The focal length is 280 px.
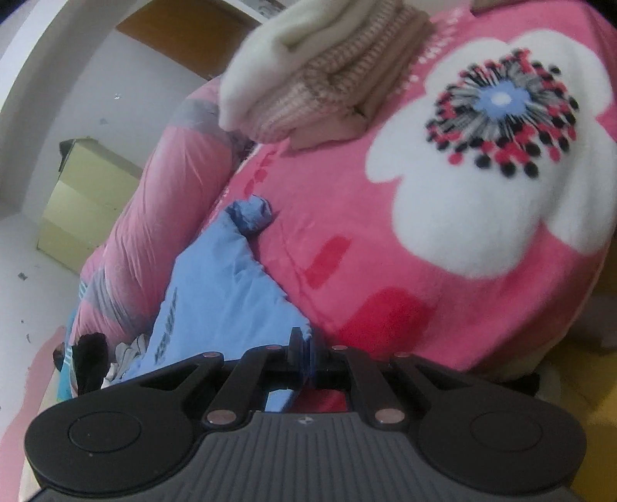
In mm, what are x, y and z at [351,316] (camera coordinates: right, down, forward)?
(26, 30, 167)

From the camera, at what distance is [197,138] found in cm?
74.2

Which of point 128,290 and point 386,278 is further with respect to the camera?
point 128,290

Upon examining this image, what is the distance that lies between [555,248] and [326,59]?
261mm

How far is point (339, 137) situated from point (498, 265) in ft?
0.844

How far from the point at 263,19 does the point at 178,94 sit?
1057 millimetres

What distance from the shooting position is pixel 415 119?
8.25 inches

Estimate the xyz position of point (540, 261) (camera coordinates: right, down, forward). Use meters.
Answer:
(0.127, -0.002, 0.119)

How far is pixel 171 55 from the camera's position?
1.637 m

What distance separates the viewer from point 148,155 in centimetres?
218.9

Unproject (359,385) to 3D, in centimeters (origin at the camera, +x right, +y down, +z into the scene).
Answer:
(1.4, 3.2, 7.2)

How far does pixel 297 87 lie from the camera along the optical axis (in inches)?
10.00

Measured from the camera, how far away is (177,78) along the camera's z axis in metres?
1.962

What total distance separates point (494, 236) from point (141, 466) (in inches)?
6.64

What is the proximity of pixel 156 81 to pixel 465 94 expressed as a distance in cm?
271.6

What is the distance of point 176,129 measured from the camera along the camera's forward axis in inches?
29.01

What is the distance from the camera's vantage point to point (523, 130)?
127mm

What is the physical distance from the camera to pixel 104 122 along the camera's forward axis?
6.274 feet

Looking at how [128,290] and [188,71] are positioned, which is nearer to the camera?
[128,290]

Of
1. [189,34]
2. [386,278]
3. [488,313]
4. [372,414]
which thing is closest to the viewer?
[372,414]

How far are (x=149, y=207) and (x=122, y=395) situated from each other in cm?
79.6

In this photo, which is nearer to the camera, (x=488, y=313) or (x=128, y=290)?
(x=488, y=313)

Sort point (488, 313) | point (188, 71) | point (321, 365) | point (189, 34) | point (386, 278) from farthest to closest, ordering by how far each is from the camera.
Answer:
1. point (188, 71)
2. point (189, 34)
3. point (386, 278)
4. point (488, 313)
5. point (321, 365)
